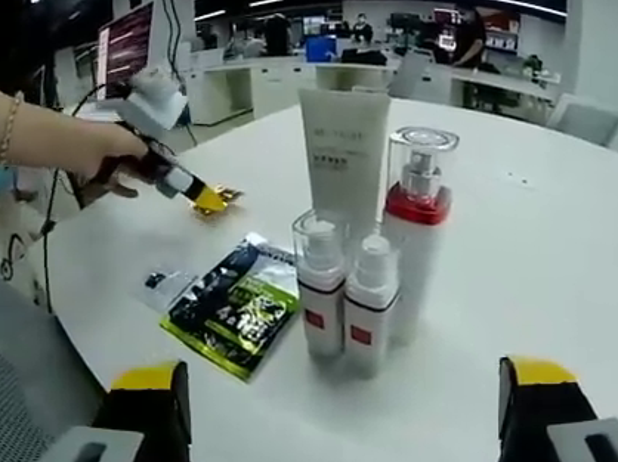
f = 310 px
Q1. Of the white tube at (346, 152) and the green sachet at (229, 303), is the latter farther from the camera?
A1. yes

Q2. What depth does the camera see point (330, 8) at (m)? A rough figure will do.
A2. around 4.64 m

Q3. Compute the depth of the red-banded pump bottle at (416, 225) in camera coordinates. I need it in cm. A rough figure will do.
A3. around 18 cm

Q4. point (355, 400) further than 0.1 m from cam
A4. yes

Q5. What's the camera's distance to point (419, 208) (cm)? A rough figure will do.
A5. around 18 cm

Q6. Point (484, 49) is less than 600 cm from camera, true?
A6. yes

